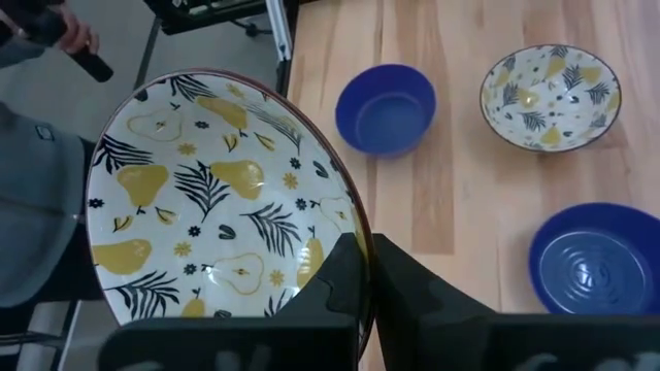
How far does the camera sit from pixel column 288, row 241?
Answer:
About 14.2 cm.
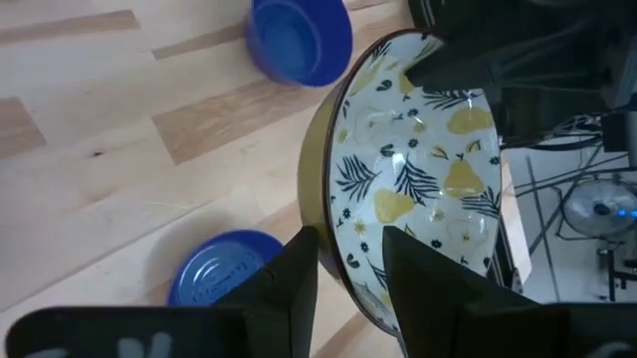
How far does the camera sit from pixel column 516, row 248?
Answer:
About 64.8 cm.
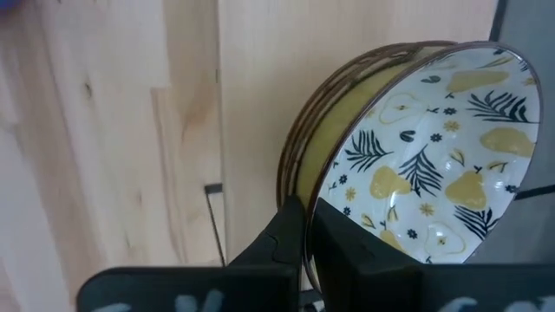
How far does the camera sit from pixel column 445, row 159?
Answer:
About 15.2 cm.
